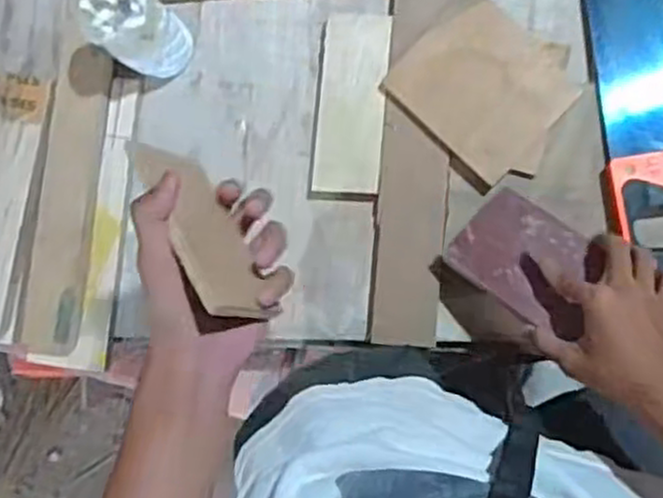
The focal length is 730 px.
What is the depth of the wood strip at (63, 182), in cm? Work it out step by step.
Opposite edges: (92, 46), (42, 355)
Real size: about 30.4 cm
Apparent size = sqrt((92 - 42)^2 + (355 - 46)^2) = 313 px
Depth = focal length * real size / apparent size = 730 * 30.4 / 313 = 70.9 cm
